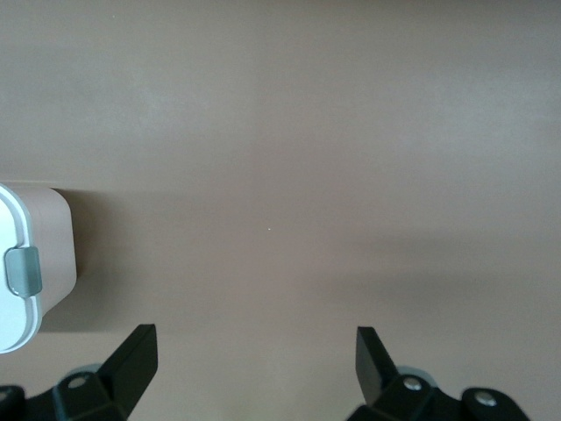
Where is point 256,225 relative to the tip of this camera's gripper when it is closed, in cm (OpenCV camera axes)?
(-3.4, -3.6, 41.7)

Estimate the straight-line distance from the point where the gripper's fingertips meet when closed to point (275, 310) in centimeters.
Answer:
45.5

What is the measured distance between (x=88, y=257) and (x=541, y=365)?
0.845m

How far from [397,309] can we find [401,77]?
15.60 inches

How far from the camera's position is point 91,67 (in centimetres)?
53.7

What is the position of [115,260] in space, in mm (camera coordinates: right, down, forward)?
(-291, 84, 587)

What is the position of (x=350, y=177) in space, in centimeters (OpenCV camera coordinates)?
(11.3, -5.7, 56.9)

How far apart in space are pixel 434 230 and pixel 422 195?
6.6 cm

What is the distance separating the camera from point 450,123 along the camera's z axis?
0.556 metres

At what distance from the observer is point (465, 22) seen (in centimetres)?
53.2

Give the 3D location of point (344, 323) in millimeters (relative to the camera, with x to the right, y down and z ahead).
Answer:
(112, 200, 610)

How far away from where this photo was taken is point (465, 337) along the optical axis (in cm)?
61.6

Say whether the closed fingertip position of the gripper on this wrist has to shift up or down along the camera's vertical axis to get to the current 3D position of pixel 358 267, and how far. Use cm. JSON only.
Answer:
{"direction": "down", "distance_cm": 3.7}

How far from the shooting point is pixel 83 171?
0.563 metres

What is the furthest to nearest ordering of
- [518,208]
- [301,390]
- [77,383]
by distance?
[301,390]
[518,208]
[77,383]

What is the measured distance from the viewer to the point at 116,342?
61.1 centimetres

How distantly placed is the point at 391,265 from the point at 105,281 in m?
0.503

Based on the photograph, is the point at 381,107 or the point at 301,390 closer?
the point at 381,107

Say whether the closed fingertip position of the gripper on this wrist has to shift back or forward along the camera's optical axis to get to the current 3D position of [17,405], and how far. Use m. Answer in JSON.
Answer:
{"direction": "back", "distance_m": 0.063}

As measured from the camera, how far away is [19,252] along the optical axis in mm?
406

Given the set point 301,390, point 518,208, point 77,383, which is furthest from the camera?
point 301,390

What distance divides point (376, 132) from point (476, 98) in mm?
172

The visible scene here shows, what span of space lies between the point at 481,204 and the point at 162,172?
0.545m

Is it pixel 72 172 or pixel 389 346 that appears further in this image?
pixel 389 346

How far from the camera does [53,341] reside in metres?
0.610

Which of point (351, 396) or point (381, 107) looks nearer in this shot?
point (381, 107)

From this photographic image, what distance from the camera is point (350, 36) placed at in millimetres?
534
